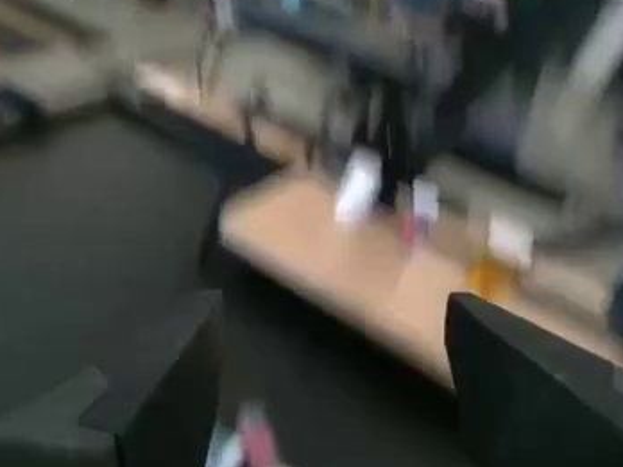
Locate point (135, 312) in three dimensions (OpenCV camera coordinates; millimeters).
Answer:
(-135, 60, 439)

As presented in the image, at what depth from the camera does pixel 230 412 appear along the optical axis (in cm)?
39.6

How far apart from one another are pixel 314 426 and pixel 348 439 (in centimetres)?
2.6

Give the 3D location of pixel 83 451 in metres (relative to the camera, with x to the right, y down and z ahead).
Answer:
(-0.020, 0.019, 0.050)

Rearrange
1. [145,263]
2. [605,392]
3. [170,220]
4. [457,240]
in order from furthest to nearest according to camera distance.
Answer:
[457,240], [170,220], [145,263], [605,392]

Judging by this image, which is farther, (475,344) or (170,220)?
(170,220)

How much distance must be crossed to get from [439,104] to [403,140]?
0.054 m

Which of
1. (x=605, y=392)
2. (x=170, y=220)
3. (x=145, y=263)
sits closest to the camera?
(x=605, y=392)

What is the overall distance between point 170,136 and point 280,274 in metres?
0.264

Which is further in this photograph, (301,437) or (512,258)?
(512,258)

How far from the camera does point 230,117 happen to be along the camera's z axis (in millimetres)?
795

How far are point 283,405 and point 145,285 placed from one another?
14.7 centimetres

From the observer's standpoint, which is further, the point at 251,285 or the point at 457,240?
the point at 457,240

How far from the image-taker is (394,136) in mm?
642

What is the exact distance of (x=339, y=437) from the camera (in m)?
0.417

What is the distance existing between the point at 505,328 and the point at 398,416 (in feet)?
1.284

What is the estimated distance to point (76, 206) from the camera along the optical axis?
1.690 ft

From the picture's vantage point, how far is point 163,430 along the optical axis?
0.069 m

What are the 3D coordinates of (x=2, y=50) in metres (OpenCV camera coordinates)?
(-1.514, -0.894, 2.728)

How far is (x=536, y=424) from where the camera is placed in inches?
3.00

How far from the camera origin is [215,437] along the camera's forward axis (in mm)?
363

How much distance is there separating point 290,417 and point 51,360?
16.8 cm

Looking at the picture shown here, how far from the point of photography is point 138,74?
802 millimetres
